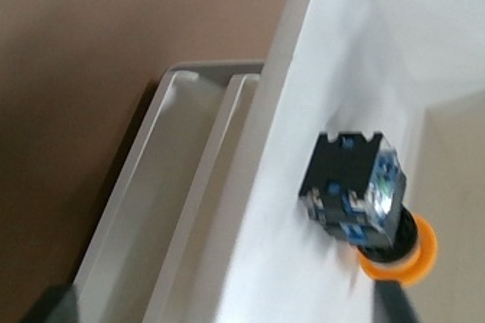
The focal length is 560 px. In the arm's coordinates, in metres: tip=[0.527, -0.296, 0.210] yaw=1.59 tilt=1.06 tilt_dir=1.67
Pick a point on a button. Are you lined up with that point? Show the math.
Button: at (361, 193)
Going straight down, the gripper lands at: (213, 295)
Error right in the image ≈ 0.064 m
Error up in the image ≈ 0.020 m
Image right, in the arm's axes = (cos(yaw), sin(yaw)) = (cos(1.59), sin(1.59)) = (-0.019, 1.000)
Image up, in the arm's axes = (-sin(yaw), cos(yaw)) = (-1.000, -0.019)
Move = error right × image right + error up × image up = 0.064 × (-0.019, 1.000) + 0.020 × (-1.000, -0.019) = (-0.021, 0.064) m
Target = tip + move = (0.527, -0.296) + (-0.021, 0.064) = (0.506, -0.232) m
Distance to move = √((-0.021)² + 0.064²) = 0.067 m
Lined up (within 0.02 m)? 0.067 ≥ 0.02, so no
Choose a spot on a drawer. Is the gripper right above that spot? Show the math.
Drawer: at (374, 54)
Going straight down, the gripper lands at: (213, 295)
Error right in the image ≈ 0.146 m
Error up in the image ≈ 0.075 m
Image right, in the arm's axes = (cos(yaw), sin(yaw)) = (cos(1.59), sin(1.59)) = (-0.019, 1.000)
Image up, in the arm's axes = (-sin(yaw), cos(yaw)) = (-1.000, -0.019)
Move = error right × image right + error up × image up = 0.146 × (-0.019, 1.000) + 0.075 × (-1.000, -0.019) = (-0.078, 0.145) m
Target = tip + move = (0.527, -0.296) + (-0.078, 0.145) = (0.449, -0.151) m
Distance to move = √((-0.078)² + 0.145²) = 0.165 m
Lined up (within 0.02 m)? 0.165 ≥ 0.02, so no
